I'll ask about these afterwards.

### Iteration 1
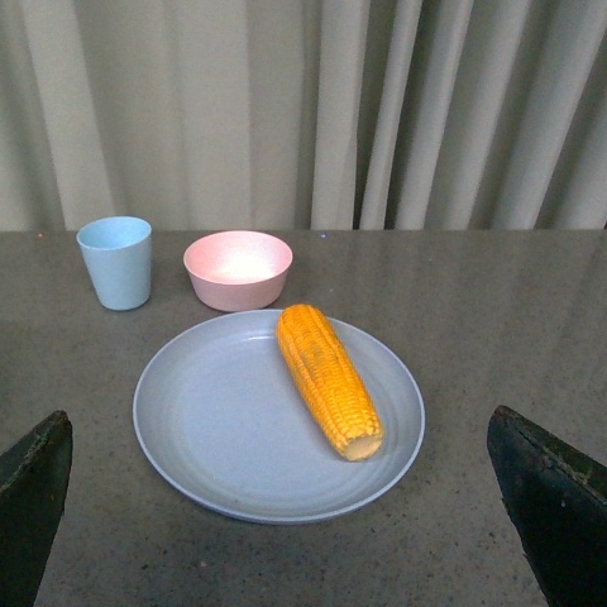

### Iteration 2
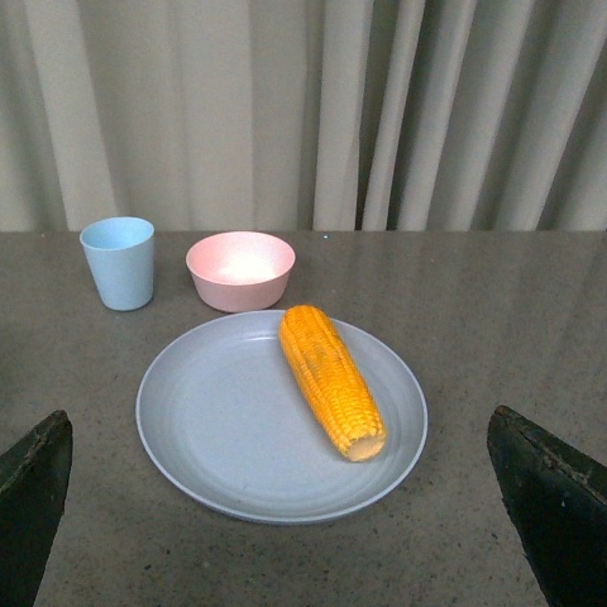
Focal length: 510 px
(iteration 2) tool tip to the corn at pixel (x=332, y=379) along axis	9.1 inches
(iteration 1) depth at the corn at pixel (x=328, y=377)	15.2 inches
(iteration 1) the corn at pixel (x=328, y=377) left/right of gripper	right
